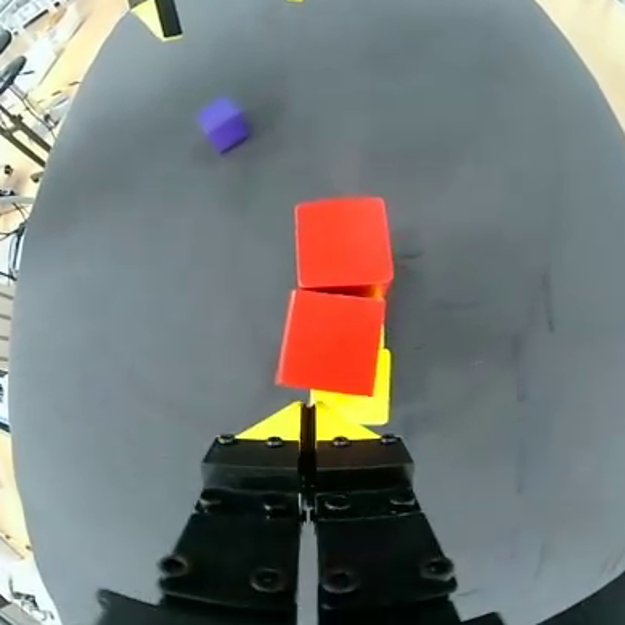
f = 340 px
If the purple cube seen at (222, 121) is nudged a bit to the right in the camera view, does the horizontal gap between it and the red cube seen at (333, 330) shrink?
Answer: yes
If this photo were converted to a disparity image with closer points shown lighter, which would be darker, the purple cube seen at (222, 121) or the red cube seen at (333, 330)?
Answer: the purple cube
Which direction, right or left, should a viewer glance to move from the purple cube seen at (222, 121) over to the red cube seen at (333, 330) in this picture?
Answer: right
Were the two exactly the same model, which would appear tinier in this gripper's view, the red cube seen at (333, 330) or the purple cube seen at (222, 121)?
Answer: the purple cube
